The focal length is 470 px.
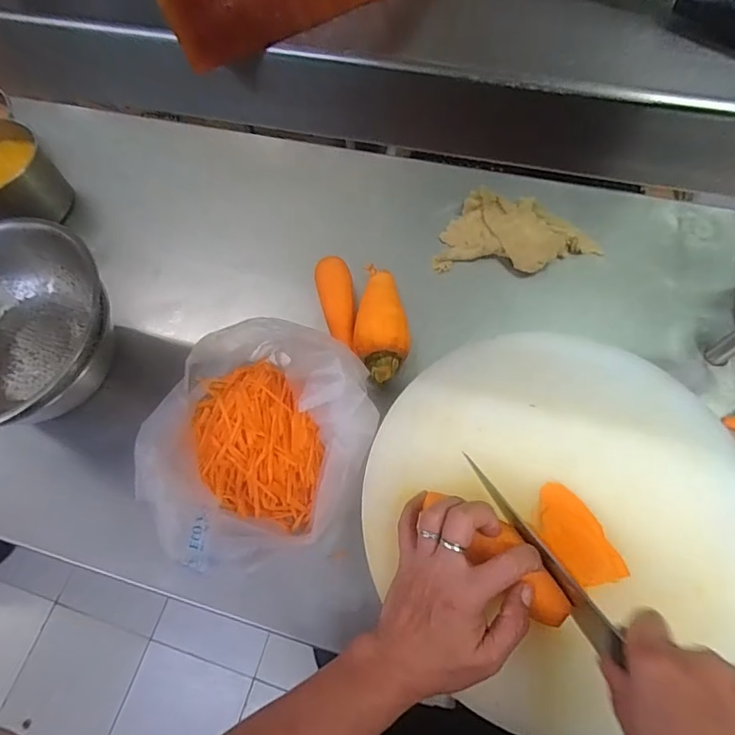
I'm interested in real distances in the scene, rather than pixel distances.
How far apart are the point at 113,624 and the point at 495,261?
1.393 meters

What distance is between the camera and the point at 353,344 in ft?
1.983

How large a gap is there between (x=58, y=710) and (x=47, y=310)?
123.5 cm

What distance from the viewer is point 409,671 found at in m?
0.343

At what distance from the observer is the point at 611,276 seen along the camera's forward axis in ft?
2.147

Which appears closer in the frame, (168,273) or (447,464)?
(447,464)

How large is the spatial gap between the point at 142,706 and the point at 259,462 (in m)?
1.160

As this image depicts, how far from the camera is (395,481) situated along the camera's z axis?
0.466m

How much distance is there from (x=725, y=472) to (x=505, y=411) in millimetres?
200

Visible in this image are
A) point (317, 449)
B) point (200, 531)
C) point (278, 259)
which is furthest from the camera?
point (278, 259)

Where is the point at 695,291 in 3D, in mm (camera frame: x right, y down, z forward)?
(441, -102, 633)

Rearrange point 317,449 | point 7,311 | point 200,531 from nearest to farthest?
point 200,531 → point 317,449 → point 7,311

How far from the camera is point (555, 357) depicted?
48.3cm

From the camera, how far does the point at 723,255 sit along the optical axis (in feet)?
2.166

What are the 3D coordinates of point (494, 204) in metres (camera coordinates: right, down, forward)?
(0.187, -0.239, 0.692)

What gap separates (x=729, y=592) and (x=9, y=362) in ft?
2.672

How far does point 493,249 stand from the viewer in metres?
0.670

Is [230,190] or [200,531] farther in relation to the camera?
[230,190]

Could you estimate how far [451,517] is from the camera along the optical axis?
0.371 m

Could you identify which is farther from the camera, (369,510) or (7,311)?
(7,311)

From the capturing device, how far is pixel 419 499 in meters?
0.426

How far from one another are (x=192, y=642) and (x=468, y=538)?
1.230 metres

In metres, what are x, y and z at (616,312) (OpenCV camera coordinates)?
(0.333, -0.074, 0.631)
